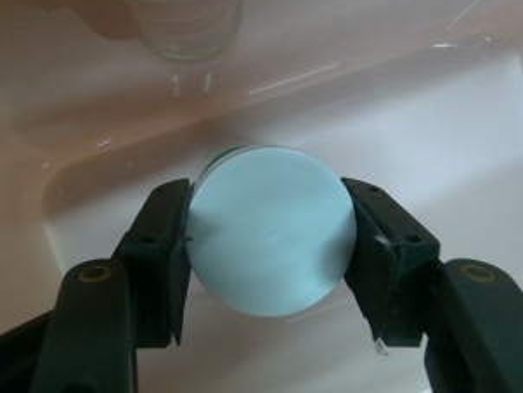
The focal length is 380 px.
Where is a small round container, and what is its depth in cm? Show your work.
Location: (271, 232)
Edges: (254, 315), (287, 150)
Size in the image = √((287 − 254)² + (315 − 150)²) = 168 px
Physical size ≈ 4.0 cm
Depth = focal length × physical size ÷ size in the image = 380 × 4.0 ÷ 168 = 9.0 cm
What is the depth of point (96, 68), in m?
0.137
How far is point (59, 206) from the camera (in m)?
0.140
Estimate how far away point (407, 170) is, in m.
0.155
